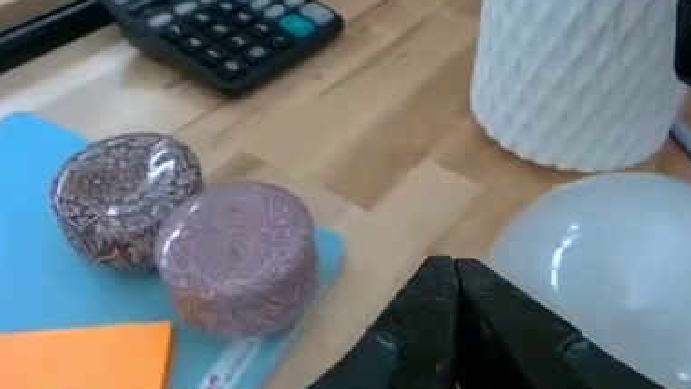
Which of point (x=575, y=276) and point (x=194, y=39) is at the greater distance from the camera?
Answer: point (x=194, y=39)
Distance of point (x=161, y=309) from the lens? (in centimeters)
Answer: around 25.5 cm
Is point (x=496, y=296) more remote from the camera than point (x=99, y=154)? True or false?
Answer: false
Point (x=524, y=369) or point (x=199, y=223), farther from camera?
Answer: point (x=199, y=223)
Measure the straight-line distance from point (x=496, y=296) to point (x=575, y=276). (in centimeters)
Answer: around 3.0 cm
